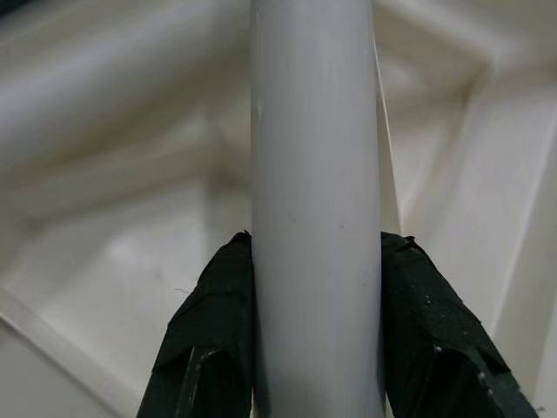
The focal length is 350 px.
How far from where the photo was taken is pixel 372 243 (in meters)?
0.073

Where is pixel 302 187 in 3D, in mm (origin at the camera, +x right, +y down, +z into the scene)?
(5, -4, 72)

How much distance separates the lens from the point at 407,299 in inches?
2.61

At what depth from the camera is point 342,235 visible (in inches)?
2.80

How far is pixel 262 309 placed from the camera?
72 mm

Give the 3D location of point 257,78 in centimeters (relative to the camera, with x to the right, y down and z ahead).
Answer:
(-0.5, -2.9, 8.1)

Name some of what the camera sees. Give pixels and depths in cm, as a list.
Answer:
- leg (315, 174): 7.2 cm

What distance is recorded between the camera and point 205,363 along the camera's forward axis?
0.058m

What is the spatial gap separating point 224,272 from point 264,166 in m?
0.024

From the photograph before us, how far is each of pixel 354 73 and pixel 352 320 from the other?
5.2cm

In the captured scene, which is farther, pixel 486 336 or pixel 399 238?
pixel 399 238

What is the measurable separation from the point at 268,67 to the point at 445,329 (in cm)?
6.3

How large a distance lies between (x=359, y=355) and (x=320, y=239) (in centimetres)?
2.4

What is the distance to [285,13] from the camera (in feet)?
0.245

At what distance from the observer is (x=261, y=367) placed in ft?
0.231

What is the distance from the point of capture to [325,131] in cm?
7.3
